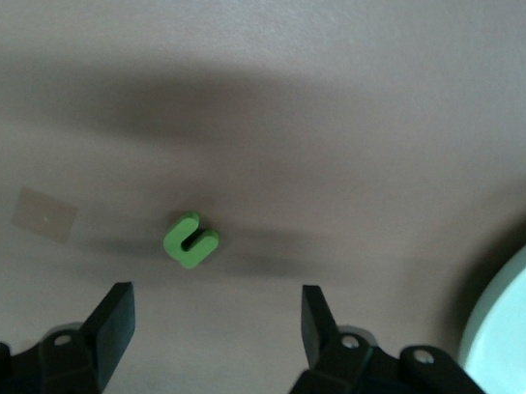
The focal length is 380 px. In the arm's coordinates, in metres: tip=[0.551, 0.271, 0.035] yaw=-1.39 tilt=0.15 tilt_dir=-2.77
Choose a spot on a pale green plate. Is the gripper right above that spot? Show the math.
Pale green plate: at (518, 331)
Going straight down, the gripper lands at: (222, 253)
Error right in the picture ≈ 0.173 m
Error up in the picture ≈ -0.054 m
Picture right, in the arm's axes = (cos(yaw), sin(yaw)) = (cos(-1.39), sin(-1.39)) = (0.180, -0.984)
Picture up, in the arm's axes = (-sin(yaw), cos(yaw)) = (0.984, 0.180)
Move = error right * picture right + error up * picture up = 0.173 * (0.180, -0.984) + (-0.054) * (0.984, 0.180) = (-0.022, -0.180) m
New position = tip + move = (0.551, 0.271) + (-0.022, -0.180) = (0.529, 0.091) m
Length of the move = sqrt((-0.022)^2 + (-0.180)^2) = 0.181 m
Lined up (within 0.02 m)? 0.181 >= 0.02, so no
